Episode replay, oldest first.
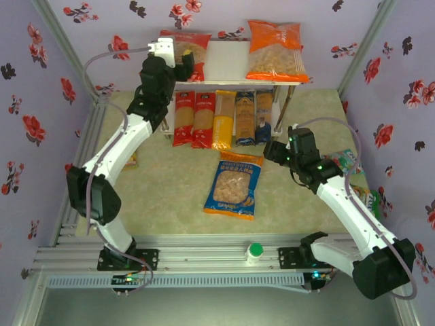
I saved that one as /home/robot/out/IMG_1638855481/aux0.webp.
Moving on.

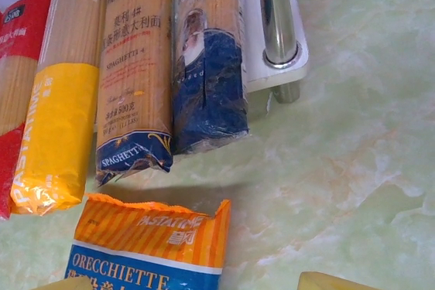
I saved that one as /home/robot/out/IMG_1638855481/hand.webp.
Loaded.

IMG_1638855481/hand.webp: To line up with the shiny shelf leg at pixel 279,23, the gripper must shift right.
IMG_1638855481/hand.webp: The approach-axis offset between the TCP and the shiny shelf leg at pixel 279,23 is 16.3 centimetres.
